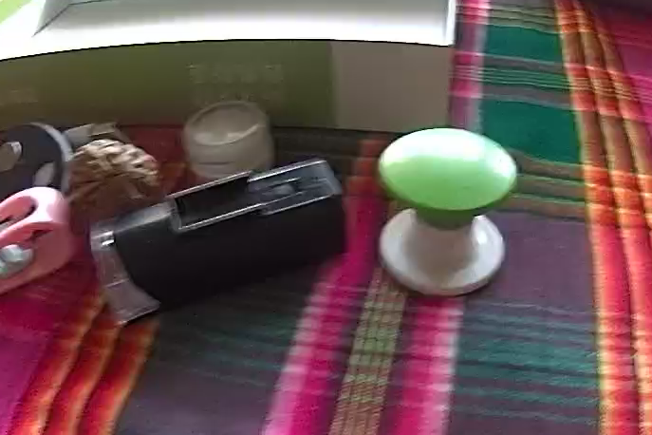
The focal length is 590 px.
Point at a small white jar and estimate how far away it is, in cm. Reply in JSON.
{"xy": [229, 136], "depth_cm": 16.8}
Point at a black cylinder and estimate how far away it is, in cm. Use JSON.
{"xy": [222, 240], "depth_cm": 14.1}
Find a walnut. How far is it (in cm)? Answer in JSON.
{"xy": [115, 169], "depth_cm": 14.4}
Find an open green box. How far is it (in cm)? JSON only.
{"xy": [198, 88], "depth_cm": 18.6}
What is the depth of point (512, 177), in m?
0.137
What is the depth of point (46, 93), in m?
0.192
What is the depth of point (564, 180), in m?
0.182
